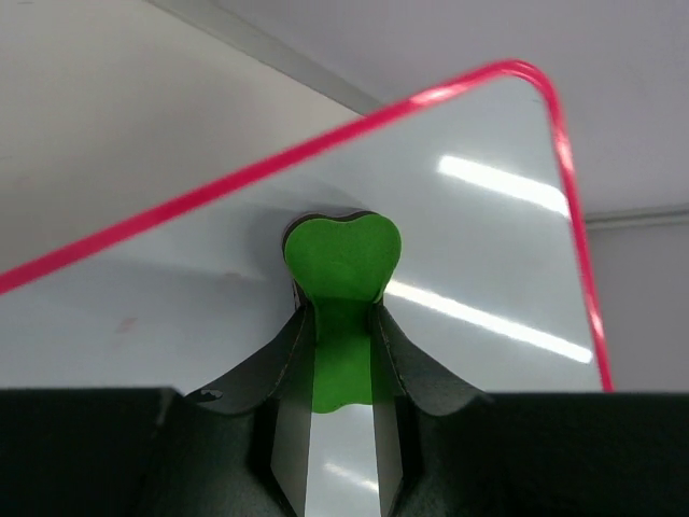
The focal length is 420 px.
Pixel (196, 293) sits 5.7 in from the camera.
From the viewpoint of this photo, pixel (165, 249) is 5.5 in away.
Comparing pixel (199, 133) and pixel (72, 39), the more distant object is pixel (199, 133).
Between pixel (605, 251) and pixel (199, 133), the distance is 33.1 in.
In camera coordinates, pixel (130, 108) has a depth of 8.7 in.
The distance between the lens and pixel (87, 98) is 8.1 in.
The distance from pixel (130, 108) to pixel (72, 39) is 1.5 in.
